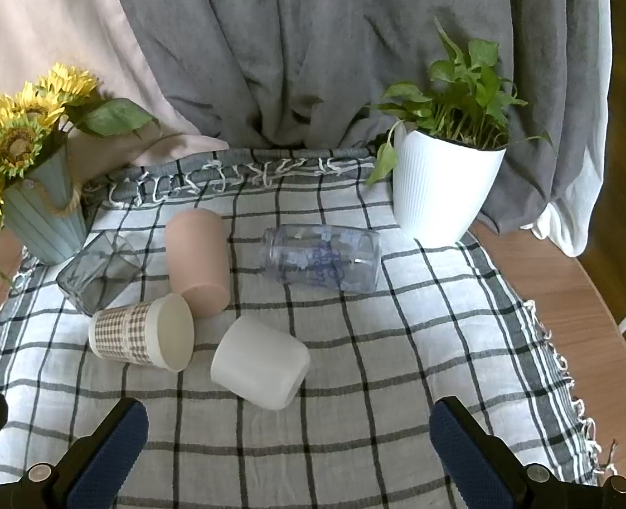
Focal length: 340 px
<question>Where along the depth axis is the surface at x=31, y=401, counting from the camera? I need it in cm. Round it. Don't use digits.</question>
<answer>Twenty-five centimetres.</answer>
<question>Where along the depth axis is the surface at x=206, y=469, counting from the camera? I need it in cm. Round it. Don't use digits.</question>
<answer>Twenty-three centimetres.</answer>
<question>Where along the depth axis is the surface at x=510, y=303, counting from the camera? I need it in cm. Round it. Don't use digits.</question>
<answer>Thirty-six centimetres.</answer>
<question>Where along the depth axis is the surface at x=30, y=350, counting from the camera? I need it in cm. Round it. Don't use digits.</question>
<answer>Thirty centimetres.</answer>
<question>Where along the depth axis is the surface at x=288, y=9, counting from the camera? I need it in cm. Round it. Don't use digits.</question>
<answer>Thirty-seven centimetres.</answer>
<question>Where along the depth axis is the surface at x=105, y=216, counting from the camera? I need it in cm. Round it. Don't use digits.</question>
<answer>Forty-nine centimetres.</answer>
<question>What is the Euclidean distance between the surface at x=288, y=9 and the surface at x=105, y=216? I need it in cm. Round it. Don't use digits.</question>
<answer>Forty-two centimetres.</answer>
<question>In this picture, how far from the camera is the surface at x=345, y=33? I need it in cm. Round it. Don't use digits.</question>
<answer>Thirty-seven centimetres.</answer>
